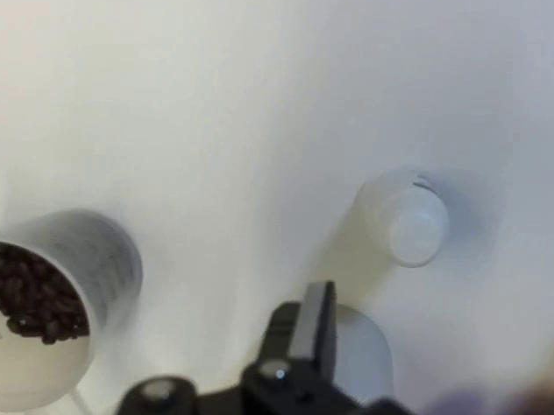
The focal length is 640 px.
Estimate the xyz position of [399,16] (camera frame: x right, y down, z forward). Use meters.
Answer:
(0.061, -0.096, 0.320)

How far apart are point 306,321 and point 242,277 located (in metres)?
0.228

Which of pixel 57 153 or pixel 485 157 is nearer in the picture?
pixel 485 157

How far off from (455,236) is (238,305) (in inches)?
4.96

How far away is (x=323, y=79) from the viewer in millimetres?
332

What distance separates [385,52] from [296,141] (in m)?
0.064

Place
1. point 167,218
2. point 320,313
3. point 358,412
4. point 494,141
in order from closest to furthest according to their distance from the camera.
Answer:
point 358,412
point 320,313
point 494,141
point 167,218

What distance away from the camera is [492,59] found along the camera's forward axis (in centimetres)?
31.6

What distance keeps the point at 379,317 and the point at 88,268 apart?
15.2 centimetres

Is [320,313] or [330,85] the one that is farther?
[330,85]

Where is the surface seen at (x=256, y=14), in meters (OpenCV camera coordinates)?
(-0.009, -0.096, 0.331)

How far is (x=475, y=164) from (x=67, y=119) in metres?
0.213

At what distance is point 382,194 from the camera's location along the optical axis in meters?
0.300

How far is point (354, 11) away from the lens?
1.059 feet

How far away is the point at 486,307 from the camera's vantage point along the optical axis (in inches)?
13.49

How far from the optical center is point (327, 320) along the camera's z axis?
0.451 ft

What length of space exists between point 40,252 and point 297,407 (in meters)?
0.211

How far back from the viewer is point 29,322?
1.146 ft

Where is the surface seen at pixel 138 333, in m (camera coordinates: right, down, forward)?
(-0.077, 0.071, 0.379)

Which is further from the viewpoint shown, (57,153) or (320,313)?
(57,153)

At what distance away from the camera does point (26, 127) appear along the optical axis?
36.3cm

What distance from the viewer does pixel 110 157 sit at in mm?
359

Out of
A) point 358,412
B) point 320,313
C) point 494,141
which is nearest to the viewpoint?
point 358,412
